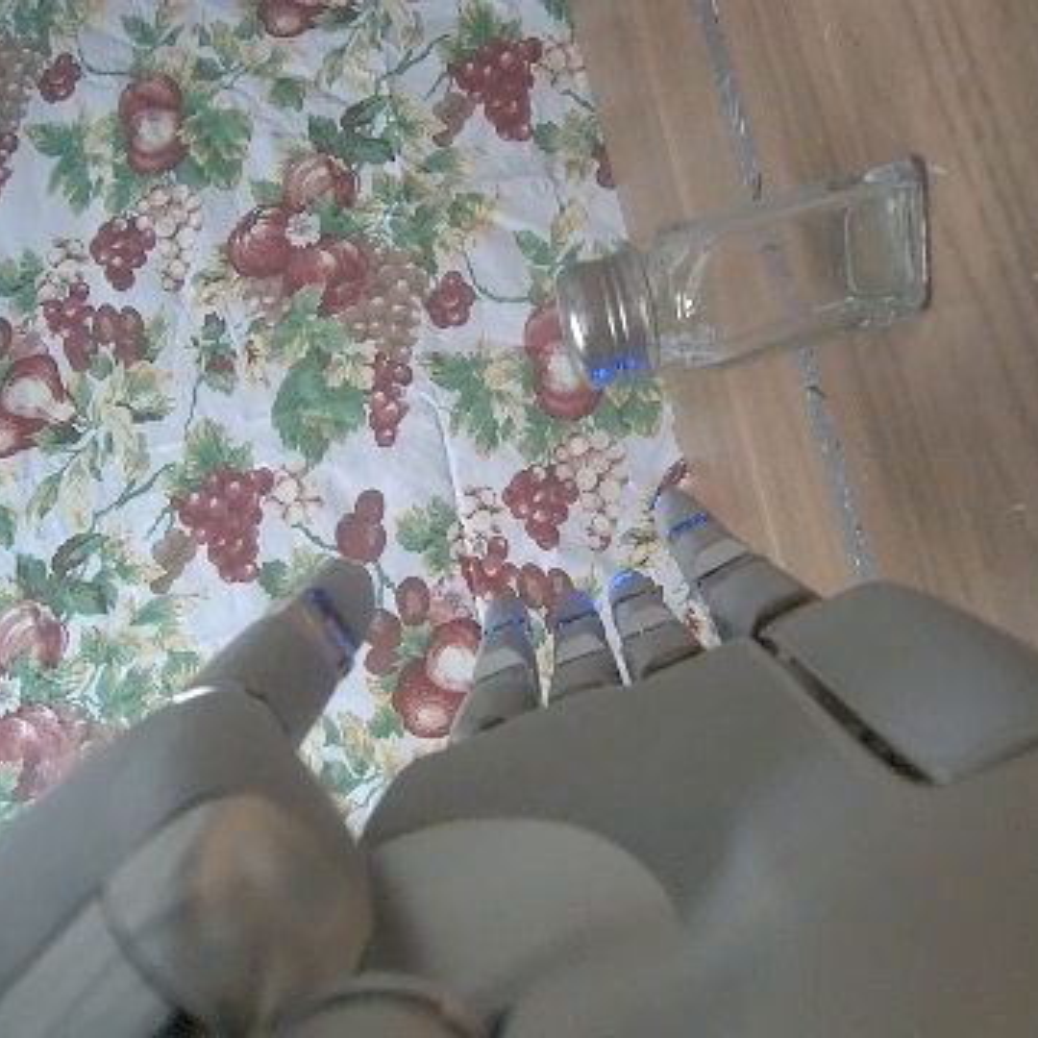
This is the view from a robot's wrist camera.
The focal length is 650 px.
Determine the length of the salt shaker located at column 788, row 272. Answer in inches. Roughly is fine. 4
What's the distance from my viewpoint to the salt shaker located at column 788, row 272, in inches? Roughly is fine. 7
